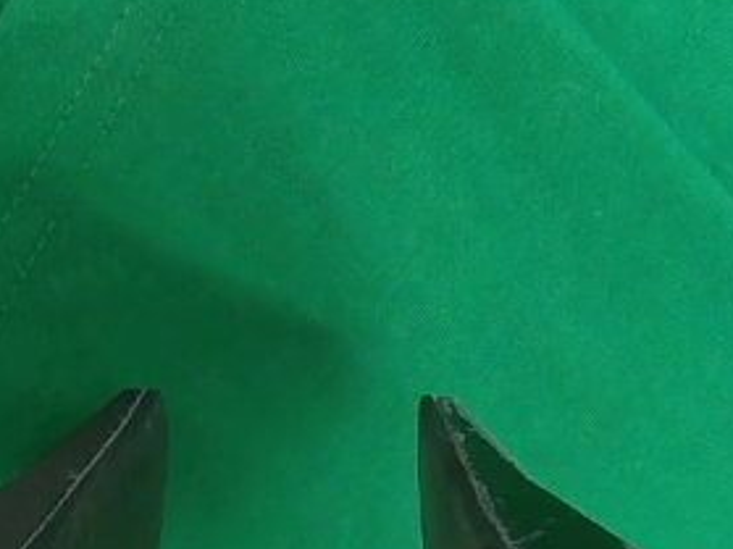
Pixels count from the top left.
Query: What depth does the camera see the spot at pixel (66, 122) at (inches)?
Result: Approx. 5.7 inches
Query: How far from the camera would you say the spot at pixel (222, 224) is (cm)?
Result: Approx. 15.7 centimeters
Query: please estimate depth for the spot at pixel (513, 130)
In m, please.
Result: Approx. 0.169 meters
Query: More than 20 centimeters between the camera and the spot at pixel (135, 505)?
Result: Nope
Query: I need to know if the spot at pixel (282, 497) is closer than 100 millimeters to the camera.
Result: Nope
